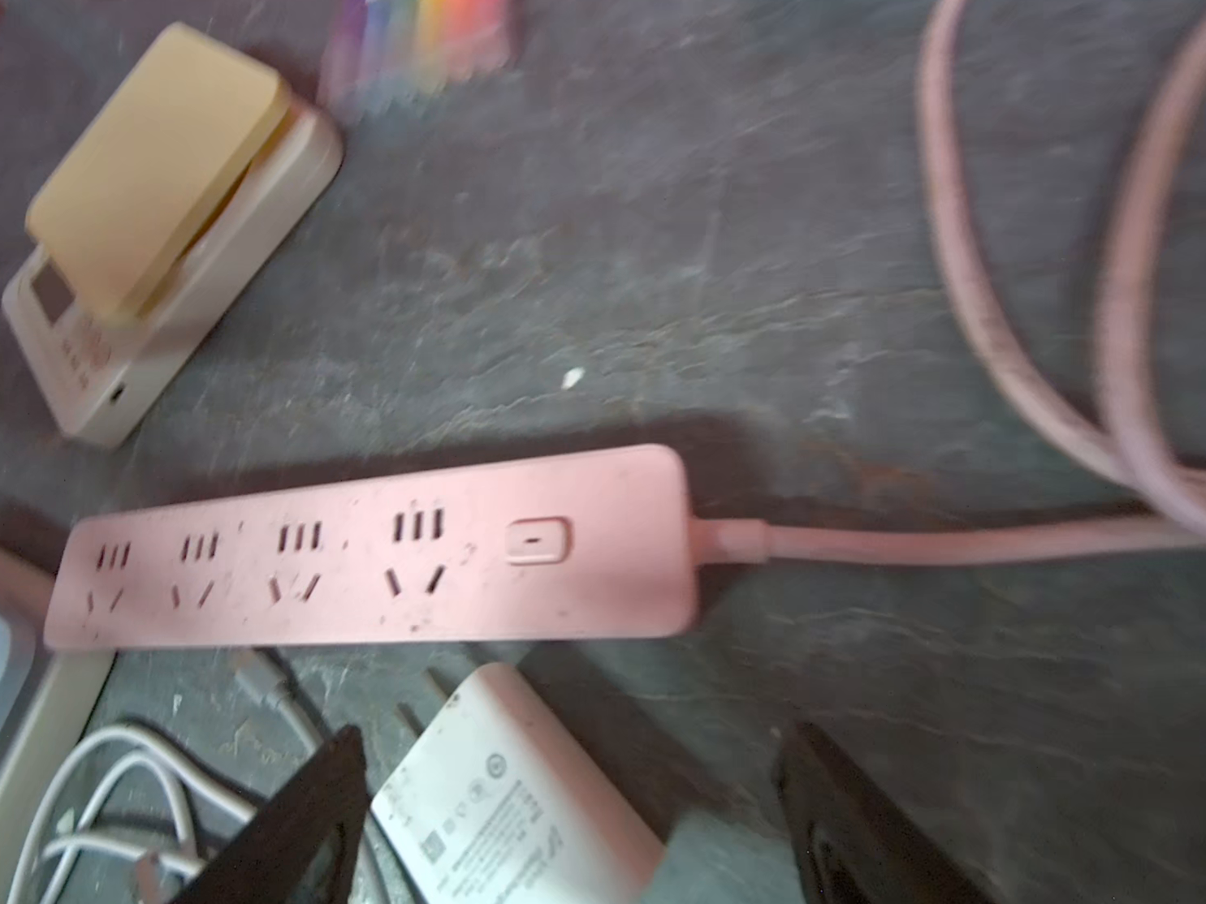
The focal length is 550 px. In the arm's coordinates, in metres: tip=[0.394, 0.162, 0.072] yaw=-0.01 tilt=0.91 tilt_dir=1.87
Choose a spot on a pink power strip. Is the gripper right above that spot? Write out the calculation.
Pink power strip: at (535, 548)
Spot straight below the gripper: (648, 739)
Error right in the image: about -0.020 m
Error up in the image: about 0.043 m
Image right, in the arm's axes = (cos(yaw), sin(yaw)) = (cos(-0.01), sin(-0.01)) = (1.000, -0.010)
Image up, in the arm's axes = (-sin(yaw), cos(yaw)) = (0.010, 1.000)
Move = error right * image right + error up * image up = -0.020 * (1.000, -0.010) + 0.043 * (0.010, 1.000) = (-0.020, 0.043) m
New position = tip + move = (0.394, 0.162) + (-0.020, 0.043) = (0.374, 0.205) m
Length of the move = sqrt((-0.020)^2 + 0.043^2) = 0.047 m
Lined up (within 0.02 m)? 0.047 >= 0.02, so no
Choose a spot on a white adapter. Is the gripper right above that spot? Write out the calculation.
White adapter: at (529, 856)
Spot straight below the gripper: (648, 739)
Error right in the image: about -0.023 m
Error up in the image: about -0.022 m
Image right, in the arm's axes = (cos(yaw), sin(yaw)) = (cos(-0.01), sin(-0.01)) = (1.000, -0.010)
Image up, in the arm's axes = (-sin(yaw), cos(yaw)) = (0.010, 1.000)
Move = error right * image right + error up * image up = -0.023 * (1.000, -0.010) + (-0.022) * (0.010, 1.000) = (-0.023, -0.022) m
New position = tip + move = (0.394, 0.162) + (-0.023, -0.022) = (0.371, 0.140) m
Length of the move = sqrt((-0.023)^2 + (-0.022)^2) = 0.032 m
Lined up (within 0.02 m)? 0.032 >= 0.02, so no
